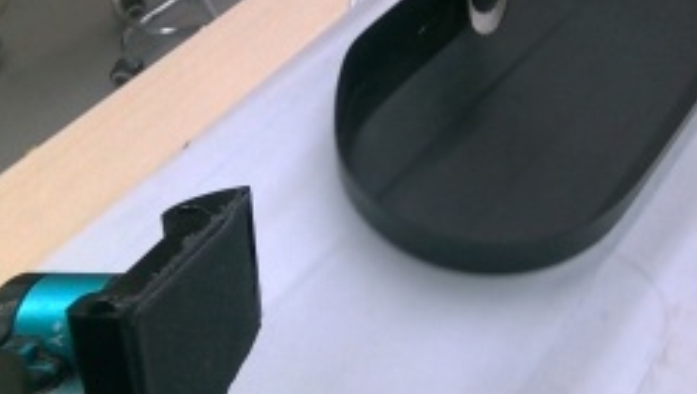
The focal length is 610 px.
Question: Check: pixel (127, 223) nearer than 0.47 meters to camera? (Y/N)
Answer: Y

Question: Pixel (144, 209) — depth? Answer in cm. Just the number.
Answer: 30.6

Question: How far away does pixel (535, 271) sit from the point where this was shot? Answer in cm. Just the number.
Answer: 25.9

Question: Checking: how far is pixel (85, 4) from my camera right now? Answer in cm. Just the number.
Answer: 144.1

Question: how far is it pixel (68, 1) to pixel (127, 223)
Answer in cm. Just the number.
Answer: 133.9

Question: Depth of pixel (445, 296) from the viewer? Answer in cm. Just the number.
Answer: 25.9

